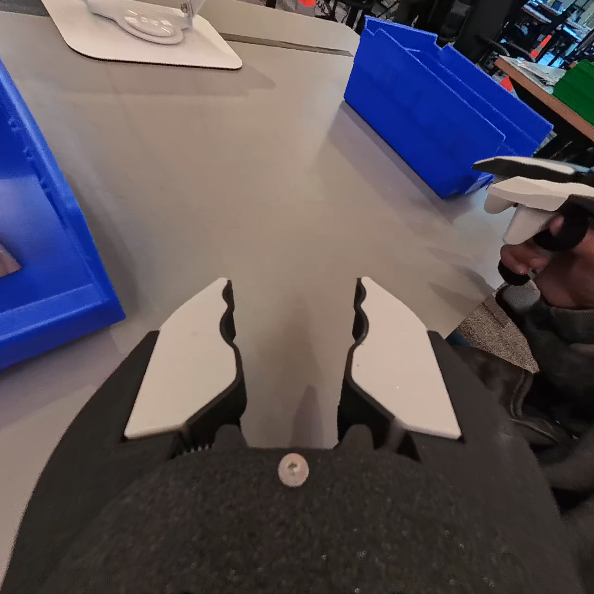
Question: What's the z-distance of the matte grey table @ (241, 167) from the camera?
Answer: 28.7 cm

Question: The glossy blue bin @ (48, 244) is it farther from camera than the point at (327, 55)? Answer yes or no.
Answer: no

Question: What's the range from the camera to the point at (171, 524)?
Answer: 4.2 cm

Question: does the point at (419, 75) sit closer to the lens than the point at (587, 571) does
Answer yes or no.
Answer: no

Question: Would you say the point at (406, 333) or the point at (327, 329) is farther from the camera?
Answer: the point at (327, 329)

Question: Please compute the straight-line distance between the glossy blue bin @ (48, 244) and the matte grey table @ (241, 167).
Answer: 19.3 cm

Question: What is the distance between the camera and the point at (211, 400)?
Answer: 6.6 cm

